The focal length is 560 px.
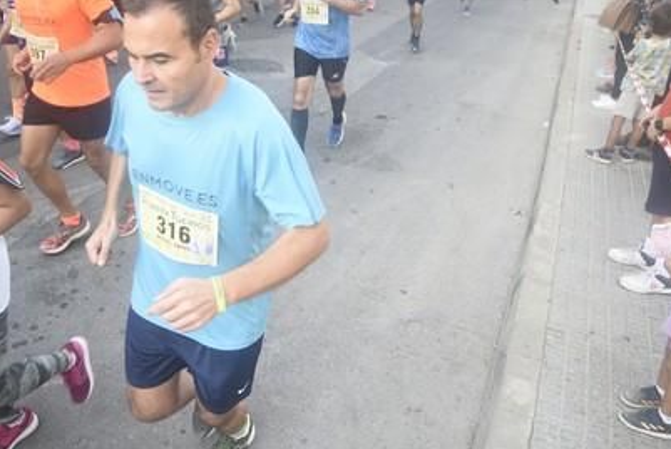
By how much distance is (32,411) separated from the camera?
2.57 metres

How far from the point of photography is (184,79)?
5.10 ft

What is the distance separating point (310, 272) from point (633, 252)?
7.76ft

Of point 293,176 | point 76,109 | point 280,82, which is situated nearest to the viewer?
point 293,176

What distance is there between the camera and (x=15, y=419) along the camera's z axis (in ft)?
8.00

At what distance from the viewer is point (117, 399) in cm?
283

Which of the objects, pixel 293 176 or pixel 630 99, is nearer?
pixel 293 176

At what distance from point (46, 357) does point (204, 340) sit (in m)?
1.11

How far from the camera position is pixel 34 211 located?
437 centimetres

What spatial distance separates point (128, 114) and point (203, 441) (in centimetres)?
167

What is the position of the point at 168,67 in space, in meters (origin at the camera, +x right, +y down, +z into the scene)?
(-0.48, -0.44, 1.52)

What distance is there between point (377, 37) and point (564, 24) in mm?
5083

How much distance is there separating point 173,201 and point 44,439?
1.63m

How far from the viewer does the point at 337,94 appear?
5786mm

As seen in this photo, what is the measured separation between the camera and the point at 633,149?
6409 mm

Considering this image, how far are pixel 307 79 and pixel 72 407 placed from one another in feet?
12.1

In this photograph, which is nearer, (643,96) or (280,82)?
(643,96)

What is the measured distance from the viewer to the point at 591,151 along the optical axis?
647 centimetres

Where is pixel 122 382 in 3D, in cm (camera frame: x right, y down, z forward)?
(-118, 88, 294)

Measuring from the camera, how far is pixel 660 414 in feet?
9.95

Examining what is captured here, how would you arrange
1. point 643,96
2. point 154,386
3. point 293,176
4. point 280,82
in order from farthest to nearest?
point 280,82
point 643,96
point 154,386
point 293,176

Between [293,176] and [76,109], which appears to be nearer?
[293,176]

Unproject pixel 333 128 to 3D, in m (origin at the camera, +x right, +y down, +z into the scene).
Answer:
(-0.06, -1.04, 6.16)
